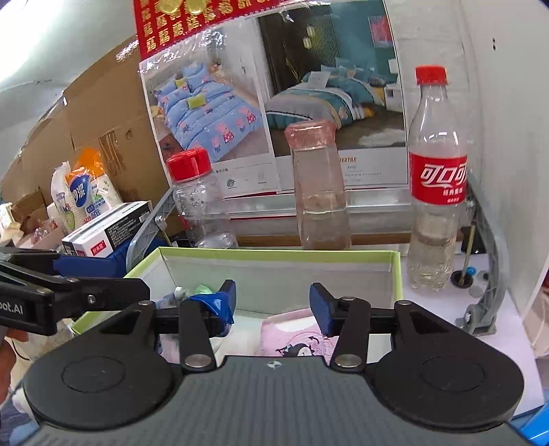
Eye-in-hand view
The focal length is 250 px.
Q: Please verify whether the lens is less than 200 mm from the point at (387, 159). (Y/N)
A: N
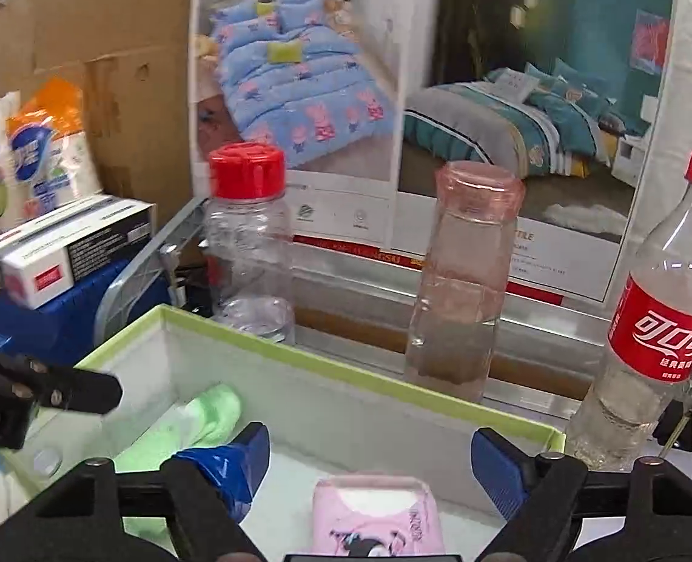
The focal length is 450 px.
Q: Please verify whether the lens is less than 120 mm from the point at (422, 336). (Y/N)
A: N
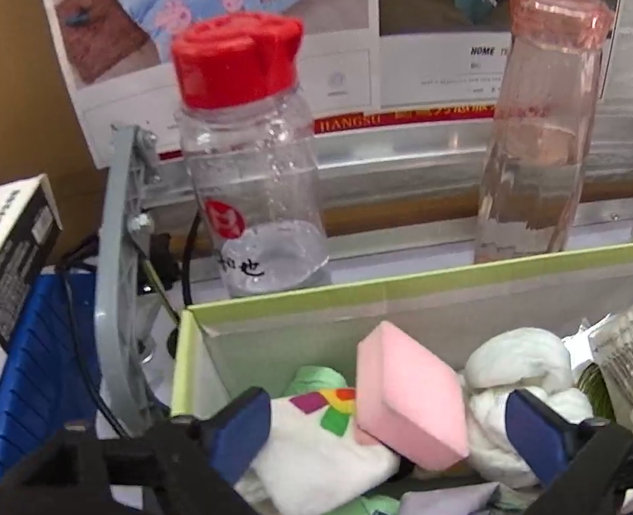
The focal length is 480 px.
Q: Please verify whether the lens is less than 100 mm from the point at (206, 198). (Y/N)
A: N
